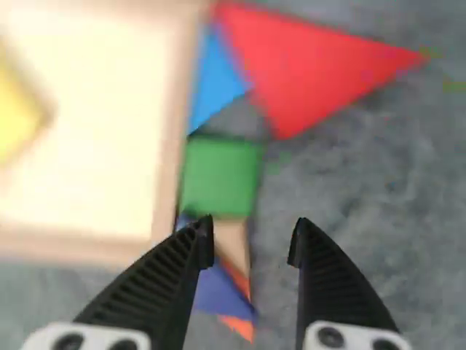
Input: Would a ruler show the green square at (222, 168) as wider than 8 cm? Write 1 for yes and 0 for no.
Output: 0
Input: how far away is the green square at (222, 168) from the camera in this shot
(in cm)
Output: approx. 15.7 cm
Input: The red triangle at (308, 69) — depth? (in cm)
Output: approx. 15.1 cm
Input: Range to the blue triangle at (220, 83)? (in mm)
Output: approx. 151 mm
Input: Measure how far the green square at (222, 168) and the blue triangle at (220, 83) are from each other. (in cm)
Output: approx. 3.9 cm
